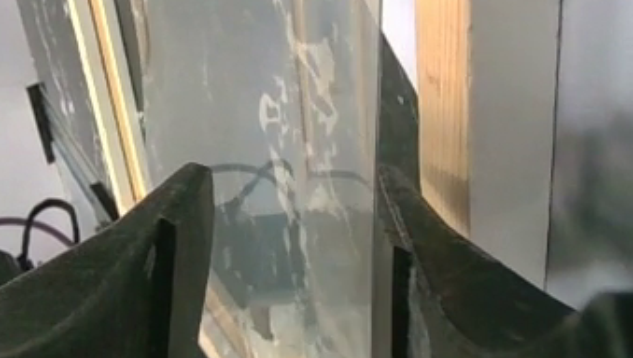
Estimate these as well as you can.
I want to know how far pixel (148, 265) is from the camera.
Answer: 4.0 inches.
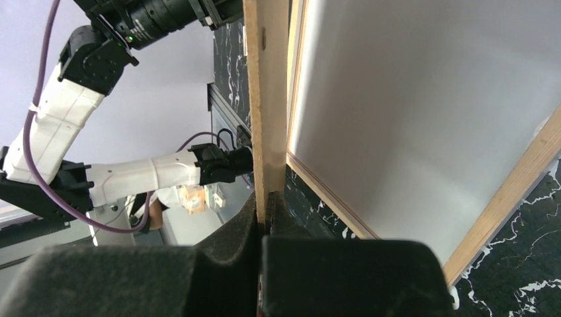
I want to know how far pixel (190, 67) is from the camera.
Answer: 30.7 inches.
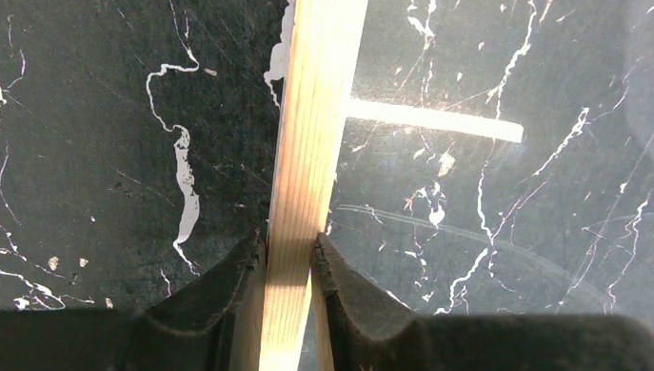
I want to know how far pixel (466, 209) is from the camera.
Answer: 6.2 inches.
